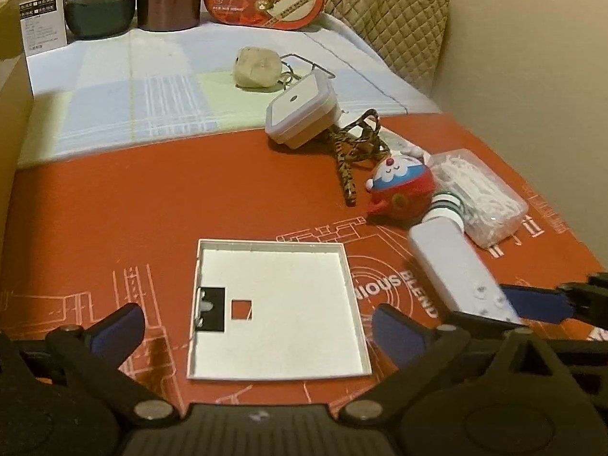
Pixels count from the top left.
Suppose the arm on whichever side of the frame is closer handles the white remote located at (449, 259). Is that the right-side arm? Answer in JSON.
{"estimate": "yes"}
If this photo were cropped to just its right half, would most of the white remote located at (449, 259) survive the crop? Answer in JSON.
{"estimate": "yes"}
